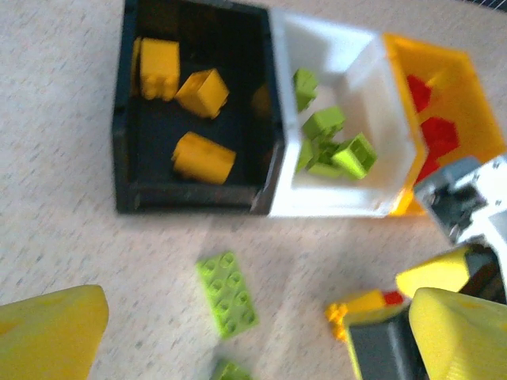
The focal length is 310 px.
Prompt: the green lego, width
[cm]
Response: Approx. 3.2 cm.

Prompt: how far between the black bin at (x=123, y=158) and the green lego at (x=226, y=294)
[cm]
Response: Approx. 12.9 cm.

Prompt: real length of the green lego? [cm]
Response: Approx. 6.2 cm.

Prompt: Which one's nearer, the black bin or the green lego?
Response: The black bin.

